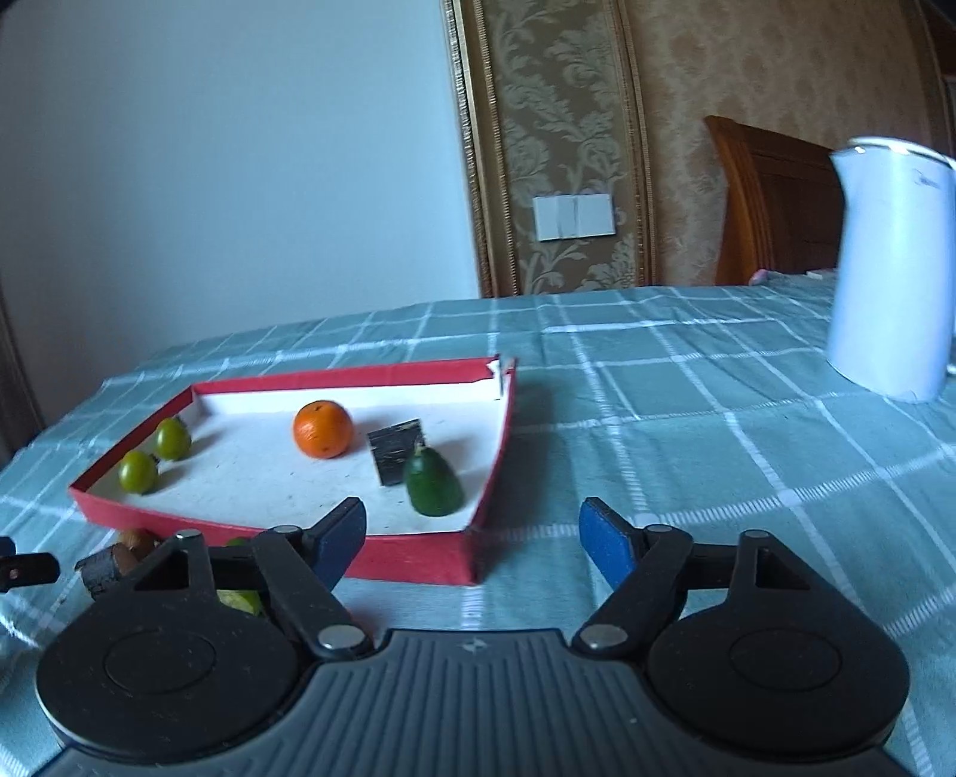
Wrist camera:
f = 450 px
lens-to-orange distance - 28.7 cm
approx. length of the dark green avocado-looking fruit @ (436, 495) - 4.0 cm
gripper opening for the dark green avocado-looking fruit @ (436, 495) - 2.7 cm
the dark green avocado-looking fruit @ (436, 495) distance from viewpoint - 22.9 cm
